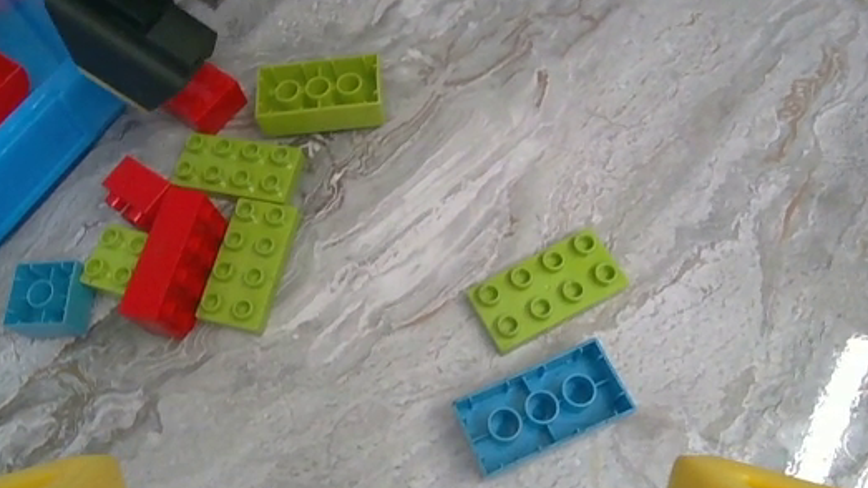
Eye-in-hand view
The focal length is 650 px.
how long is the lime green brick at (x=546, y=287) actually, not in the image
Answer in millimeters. 66 mm
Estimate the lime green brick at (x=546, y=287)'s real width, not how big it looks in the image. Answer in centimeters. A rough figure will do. 3 cm
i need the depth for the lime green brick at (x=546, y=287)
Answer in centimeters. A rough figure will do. 28 cm
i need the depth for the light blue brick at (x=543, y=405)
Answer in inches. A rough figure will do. 10 in
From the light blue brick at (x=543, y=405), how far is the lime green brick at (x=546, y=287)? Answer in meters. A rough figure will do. 0.05 m
